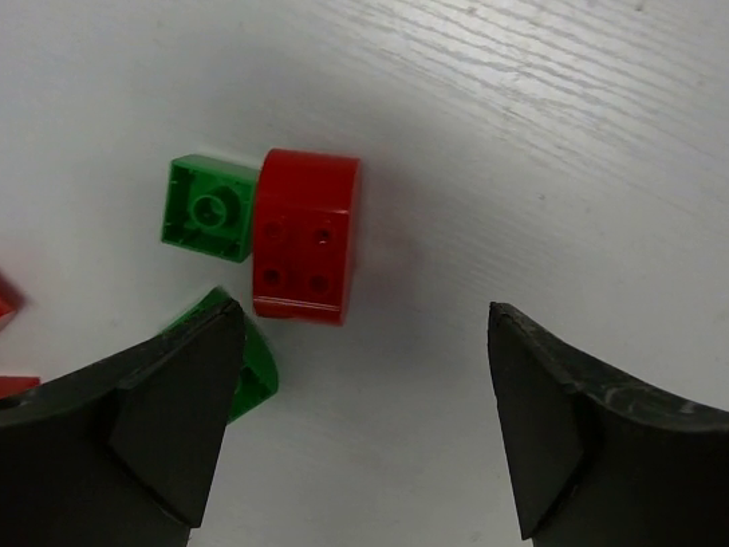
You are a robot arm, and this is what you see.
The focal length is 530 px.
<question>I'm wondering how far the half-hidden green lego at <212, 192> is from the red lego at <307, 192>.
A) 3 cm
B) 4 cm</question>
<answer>B)</answer>
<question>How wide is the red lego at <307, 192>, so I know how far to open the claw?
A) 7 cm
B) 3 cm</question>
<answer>B)</answer>
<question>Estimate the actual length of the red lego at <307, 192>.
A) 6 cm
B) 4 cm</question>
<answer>A)</answer>
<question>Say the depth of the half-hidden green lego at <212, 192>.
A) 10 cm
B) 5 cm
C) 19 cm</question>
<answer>C)</answer>
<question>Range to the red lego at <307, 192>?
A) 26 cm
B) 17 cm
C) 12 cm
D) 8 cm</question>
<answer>B)</answer>
